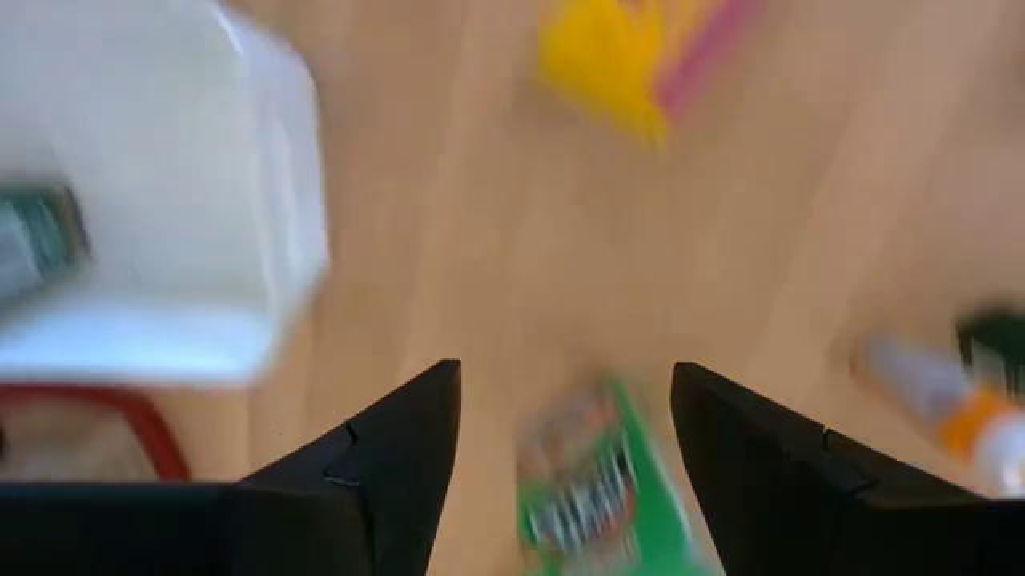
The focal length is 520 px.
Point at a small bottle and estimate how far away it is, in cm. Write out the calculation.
Pixel: (977, 423)
Opposite edges: (933, 431), (980, 383)
Size in the image = √((980 - 933)² + (431 - 383)²) = 67 px
Physical size ≈ 3.0 cm
Depth = focal length · physical size / size in the image = 520 · 3.0 / 67 = 23.3 cm
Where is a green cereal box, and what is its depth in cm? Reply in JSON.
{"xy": [602, 520], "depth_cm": 21.6}
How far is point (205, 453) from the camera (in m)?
0.32
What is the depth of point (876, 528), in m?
0.05
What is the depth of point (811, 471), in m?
0.06
